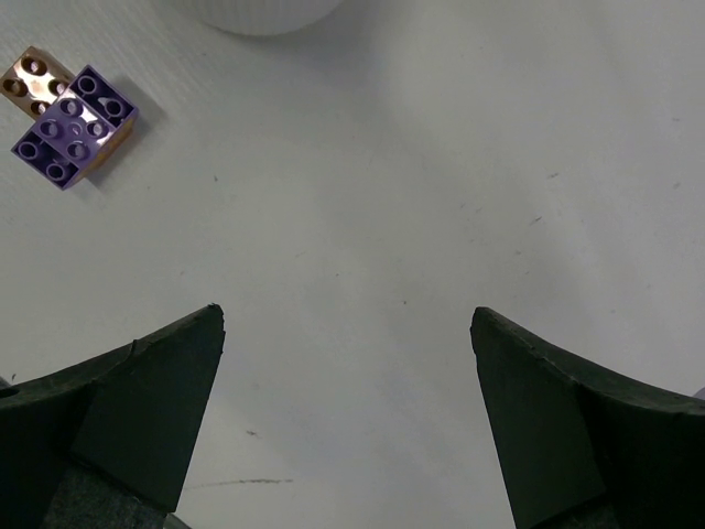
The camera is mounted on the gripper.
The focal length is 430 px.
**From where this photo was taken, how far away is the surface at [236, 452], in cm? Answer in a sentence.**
The z-distance from the camera to the surface at [236, 452] is 33.7 centimetres.

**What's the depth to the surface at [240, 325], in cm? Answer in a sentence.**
The distance from the camera to the surface at [240, 325] comes out to 31.2 centimetres.

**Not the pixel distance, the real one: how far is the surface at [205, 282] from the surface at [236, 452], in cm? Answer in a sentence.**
The surface at [205, 282] and the surface at [236, 452] are 14.1 centimetres apart.

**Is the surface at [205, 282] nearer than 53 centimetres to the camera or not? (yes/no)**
yes

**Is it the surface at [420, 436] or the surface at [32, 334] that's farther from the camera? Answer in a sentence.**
Between the surface at [420, 436] and the surface at [32, 334], the more distant from the lens is the surface at [420, 436].

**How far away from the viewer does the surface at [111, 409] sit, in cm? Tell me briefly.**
The surface at [111, 409] is at a depth of 8.6 centimetres.

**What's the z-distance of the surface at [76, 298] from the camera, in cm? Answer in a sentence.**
From the lens, the surface at [76, 298] is about 28.3 centimetres away.

